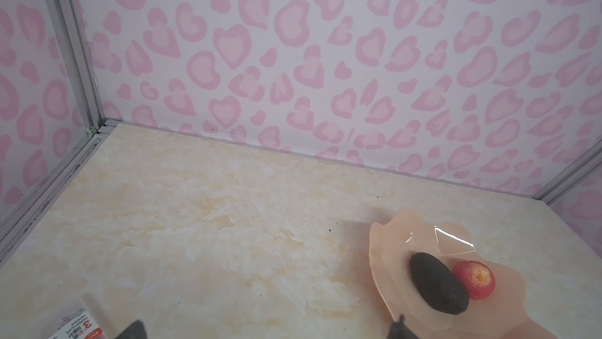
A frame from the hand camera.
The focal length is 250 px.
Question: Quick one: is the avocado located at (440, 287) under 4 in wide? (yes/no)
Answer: yes

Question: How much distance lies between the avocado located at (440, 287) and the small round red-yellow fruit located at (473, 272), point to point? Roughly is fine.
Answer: approximately 2 in

